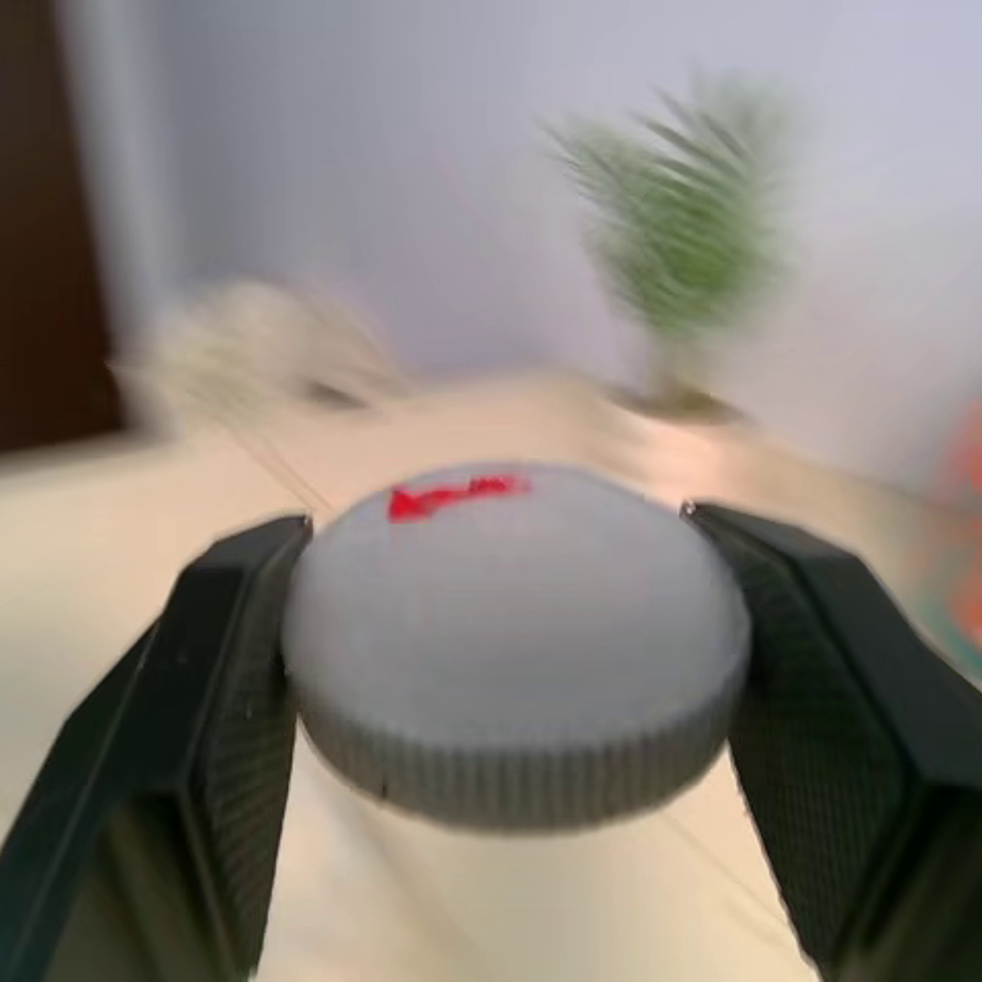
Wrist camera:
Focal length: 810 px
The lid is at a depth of 7.6cm.
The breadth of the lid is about 4.5cm.
